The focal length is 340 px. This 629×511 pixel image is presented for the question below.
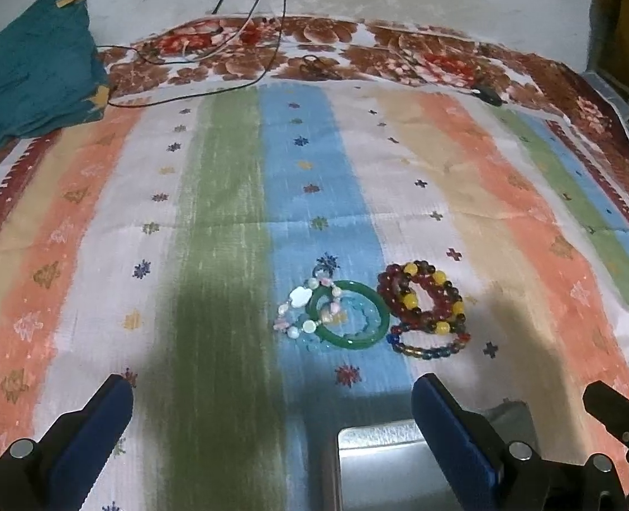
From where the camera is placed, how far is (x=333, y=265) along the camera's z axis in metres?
0.346

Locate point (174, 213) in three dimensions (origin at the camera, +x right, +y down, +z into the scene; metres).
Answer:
(-0.162, -0.052, 0.377)

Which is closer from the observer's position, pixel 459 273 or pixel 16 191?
pixel 459 273

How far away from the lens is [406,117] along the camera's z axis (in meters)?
0.582

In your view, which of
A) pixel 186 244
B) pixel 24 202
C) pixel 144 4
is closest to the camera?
pixel 186 244

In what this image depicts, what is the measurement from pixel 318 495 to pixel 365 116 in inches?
21.87

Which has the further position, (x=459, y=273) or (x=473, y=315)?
(x=459, y=273)

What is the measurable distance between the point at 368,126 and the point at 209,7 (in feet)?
2.083

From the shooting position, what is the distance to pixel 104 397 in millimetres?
81

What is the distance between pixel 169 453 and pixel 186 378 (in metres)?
0.065

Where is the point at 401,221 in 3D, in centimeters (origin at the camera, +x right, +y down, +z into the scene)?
(10.1, -4.0, 39.1)

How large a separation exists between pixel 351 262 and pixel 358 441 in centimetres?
18.1

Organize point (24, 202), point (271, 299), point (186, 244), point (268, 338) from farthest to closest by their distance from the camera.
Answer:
point (24, 202) → point (186, 244) → point (271, 299) → point (268, 338)

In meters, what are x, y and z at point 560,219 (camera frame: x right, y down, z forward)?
(0.391, -0.064, 0.440)

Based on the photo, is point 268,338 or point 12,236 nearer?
point 268,338

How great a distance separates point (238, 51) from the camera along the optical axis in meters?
0.733

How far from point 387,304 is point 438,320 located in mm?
51

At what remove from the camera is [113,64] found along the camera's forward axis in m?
0.675

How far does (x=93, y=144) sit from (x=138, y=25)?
1.780ft

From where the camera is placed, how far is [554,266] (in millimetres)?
373

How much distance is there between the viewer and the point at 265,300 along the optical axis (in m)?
0.312

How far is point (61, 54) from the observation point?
22.18 inches

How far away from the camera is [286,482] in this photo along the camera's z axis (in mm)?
205
